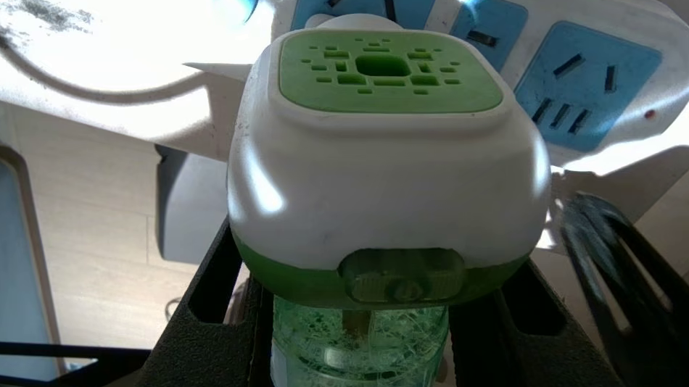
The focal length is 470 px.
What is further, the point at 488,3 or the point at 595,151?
the point at 595,151

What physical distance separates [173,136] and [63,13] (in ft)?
0.193

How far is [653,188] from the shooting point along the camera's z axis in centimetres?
19.2

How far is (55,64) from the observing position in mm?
173

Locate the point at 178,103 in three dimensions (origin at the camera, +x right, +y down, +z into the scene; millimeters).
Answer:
(-66, -36, 186)

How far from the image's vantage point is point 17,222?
1.184 metres

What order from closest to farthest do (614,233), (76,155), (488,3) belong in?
(488,3)
(614,233)
(76,155)

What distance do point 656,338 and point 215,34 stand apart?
184mm

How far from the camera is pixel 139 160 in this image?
1128 mm

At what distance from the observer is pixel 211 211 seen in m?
0.893

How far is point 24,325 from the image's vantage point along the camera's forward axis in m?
1.334

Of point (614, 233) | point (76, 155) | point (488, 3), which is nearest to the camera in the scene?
point (488, 3)

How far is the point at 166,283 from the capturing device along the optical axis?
141.8cm

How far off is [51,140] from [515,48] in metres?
1.204

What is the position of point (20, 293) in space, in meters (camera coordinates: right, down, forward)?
(-0.910, 0.280, 1.276)

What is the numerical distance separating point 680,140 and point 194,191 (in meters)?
0.783

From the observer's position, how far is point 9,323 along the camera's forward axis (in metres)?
1.249

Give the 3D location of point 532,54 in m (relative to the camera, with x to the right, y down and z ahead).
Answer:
(0.059, -0.044, 0.153)

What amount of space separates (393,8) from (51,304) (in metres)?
1.711

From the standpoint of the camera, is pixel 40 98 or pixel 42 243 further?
pixel 42 243

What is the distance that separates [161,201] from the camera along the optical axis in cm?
90.8

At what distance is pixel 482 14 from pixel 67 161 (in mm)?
1224
